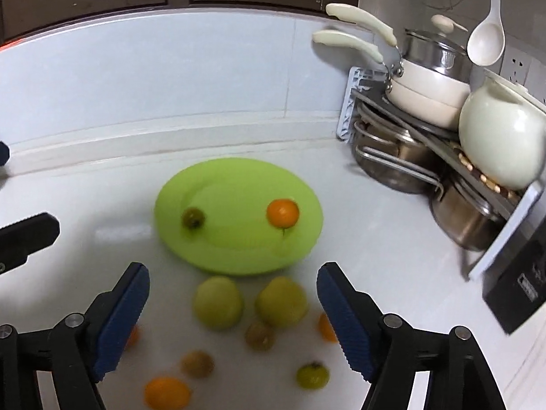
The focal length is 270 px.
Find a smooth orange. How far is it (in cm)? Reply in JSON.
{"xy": [281, 212], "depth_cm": 32.3}
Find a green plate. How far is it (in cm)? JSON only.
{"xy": [235, 242], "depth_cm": 32.4}
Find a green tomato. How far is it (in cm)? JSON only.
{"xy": [218, 303], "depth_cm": 22.2}
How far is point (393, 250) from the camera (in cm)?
31.8
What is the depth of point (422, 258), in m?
0.304
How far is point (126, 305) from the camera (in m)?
0.085
